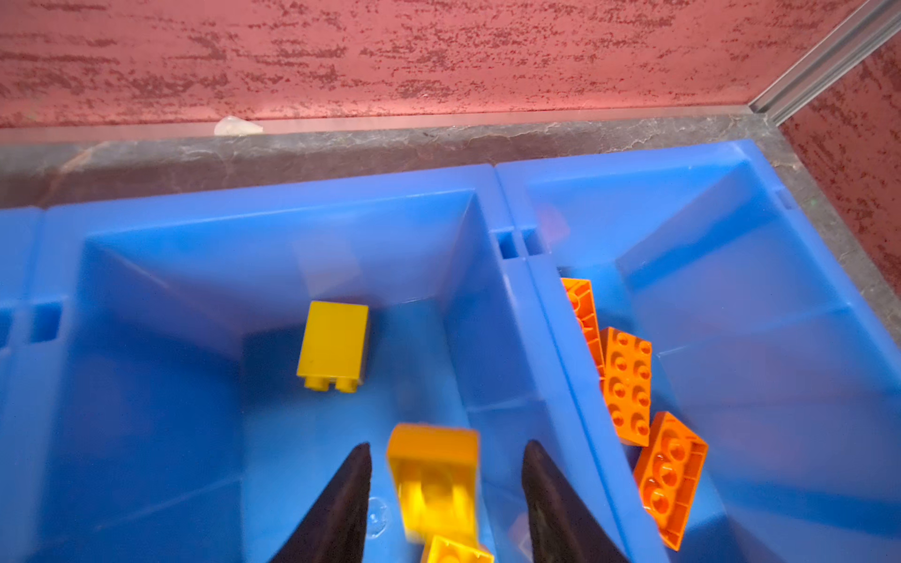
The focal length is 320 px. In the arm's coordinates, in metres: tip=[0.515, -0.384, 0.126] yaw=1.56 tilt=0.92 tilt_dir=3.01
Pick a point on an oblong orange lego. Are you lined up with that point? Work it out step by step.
Oblong orange lego: pixel (671, 462)
Where the gripper would land if it went straight down: (439, 460)
Offset right in the picture ~ 0.157 m
Offset up in the picture ~ -0.008 m
Picture right, in the arm's axes = (cos(yaw), sin(yaw)) = (cos(1.56), sin(1.56)) = (0.011, 1.000)
Picture up, in the arm's axes = (-sin(yaw), cos(yaw)) = (-1.000, 0.011)
Move = offset right * picture right + offset up * picture up = 0.157 * (0.011, 1.000) + (-0.008) * (-1.000, 0.011) = (0.010, 0.157) m
Target = tip + move = (0.515, -0.384) + (0.010, 0.157) = (0.525, -0.227) m
Distance to move = sqrt(0.010**2 + 0.157**2) = 0.157 m
Lined up (within 0.02 m)? 0.157 >= 0.02, so no
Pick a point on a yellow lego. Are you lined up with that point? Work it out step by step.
Yellow lego: pixel (333, 350)
Where the gripper would land if it went straight down: (439, 460)
Offset right in the picture ~ -0.050 m
Offset up in the picture ~ 0.046 m
Picture right, in the arm's axes = (cos(yaw), sin(yaw)) = (cos(1.56), sin(1.56)) = (0.011, 1.000)
Picture up, in the arm's axes = (-sin(yaw), cos(yaw)) = (-1.000, 0.011)
Move = offset right * picture right + offset up * picture up = -0.050 * (0.011, 1.000) + 0.046 * (-1.000, 0.011) = (-0.047, -0.049) m
Target = tip + move = (0.515, -0.384) + (-0.047, -0.049) = (0.468, -0.433) m
Distance to move = sqrt((-0.047)**2 + (-0.049)**2) = 0.068 m
Lined up (within 0.02 m)? 0.068 >= 0.02, so no
